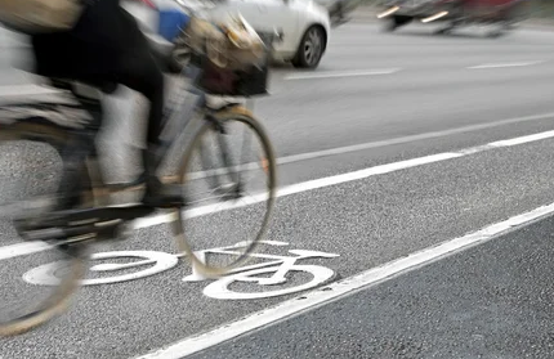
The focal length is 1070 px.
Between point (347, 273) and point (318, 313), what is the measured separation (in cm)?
70

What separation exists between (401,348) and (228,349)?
0.71m

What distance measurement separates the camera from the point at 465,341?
446 cm

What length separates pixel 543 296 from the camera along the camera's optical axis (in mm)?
5169

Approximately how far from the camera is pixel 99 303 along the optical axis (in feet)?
15.8

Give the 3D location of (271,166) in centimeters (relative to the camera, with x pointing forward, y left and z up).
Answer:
(558, 3, 7)

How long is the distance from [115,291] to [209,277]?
0.51 meters

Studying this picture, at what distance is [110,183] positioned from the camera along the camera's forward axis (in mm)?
4453

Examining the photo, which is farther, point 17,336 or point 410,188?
point 410,188

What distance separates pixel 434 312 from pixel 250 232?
1.19m

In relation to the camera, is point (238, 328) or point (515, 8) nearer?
point (238, 328)

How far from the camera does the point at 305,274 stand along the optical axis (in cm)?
540

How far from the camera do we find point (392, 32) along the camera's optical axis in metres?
25.7

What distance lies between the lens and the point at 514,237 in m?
6.35

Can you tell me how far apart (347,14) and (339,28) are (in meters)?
4.63

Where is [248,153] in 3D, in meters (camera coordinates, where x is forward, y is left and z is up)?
(5.41, 0.15, 0.13)

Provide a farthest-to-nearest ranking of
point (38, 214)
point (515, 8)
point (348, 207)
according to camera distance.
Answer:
point (515, 8)
point (348, 207)
point (38, 214)

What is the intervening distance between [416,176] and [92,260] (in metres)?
3.44

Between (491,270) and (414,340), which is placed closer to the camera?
(414,340)

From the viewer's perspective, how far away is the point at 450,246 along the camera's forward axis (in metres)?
6.06

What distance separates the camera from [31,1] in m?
3.75

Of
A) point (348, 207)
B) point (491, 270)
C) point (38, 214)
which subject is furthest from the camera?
point (348, 207)

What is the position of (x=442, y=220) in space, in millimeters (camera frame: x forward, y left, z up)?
(6706, -1040, -259)
